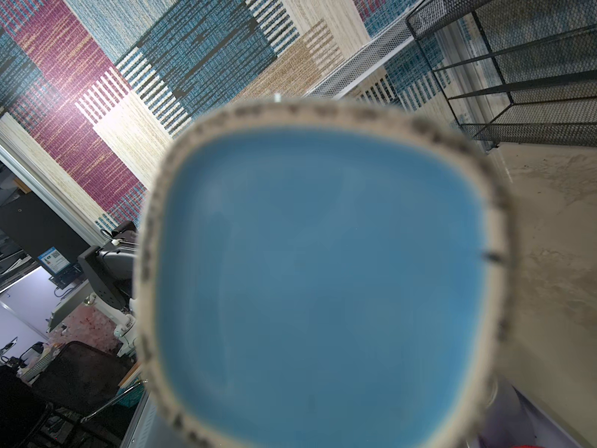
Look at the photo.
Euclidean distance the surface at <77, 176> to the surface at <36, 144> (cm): 11.1
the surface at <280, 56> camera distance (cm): 61.2
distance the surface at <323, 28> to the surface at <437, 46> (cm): 29.5
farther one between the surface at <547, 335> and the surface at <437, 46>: surface at <437, 46>
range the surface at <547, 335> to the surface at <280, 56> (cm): 68.1
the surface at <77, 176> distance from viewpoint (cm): 61.3
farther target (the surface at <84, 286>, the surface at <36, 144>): surface at <84, 286>
